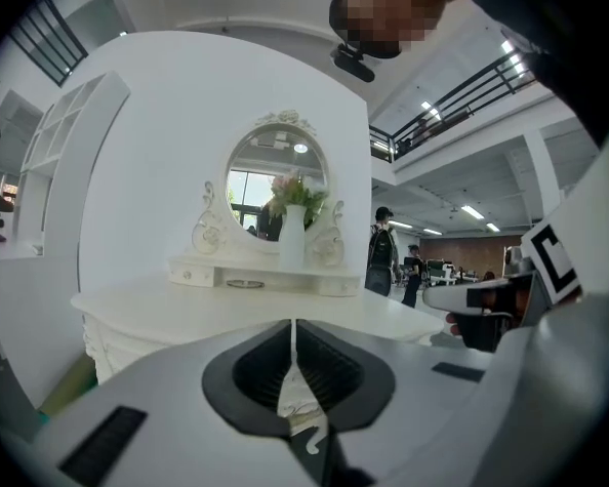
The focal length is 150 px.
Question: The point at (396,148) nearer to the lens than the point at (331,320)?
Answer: Nope.

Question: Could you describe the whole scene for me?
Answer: A gripper holding a small pale item faces a white, ornately carved dressing table with a round-looking mirror and a white vase of flowers. Behind it is a white partition wall, with shelves to the left. To the right is a large open indoor space with a few people, ceiling lights and an upper level with dark railings.

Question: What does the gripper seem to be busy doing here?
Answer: Holding a small pale item near a dressing table

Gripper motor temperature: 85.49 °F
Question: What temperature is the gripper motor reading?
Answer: 85.49 °F

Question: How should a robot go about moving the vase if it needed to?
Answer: Grip the body of the vase gently and keep it upright so the flowers don't tip it over.

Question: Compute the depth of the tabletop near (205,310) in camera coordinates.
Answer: ~30.3 cm.

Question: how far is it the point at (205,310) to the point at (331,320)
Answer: ~30.2 cm.

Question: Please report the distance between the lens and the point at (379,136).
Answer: ~288.3 cm.

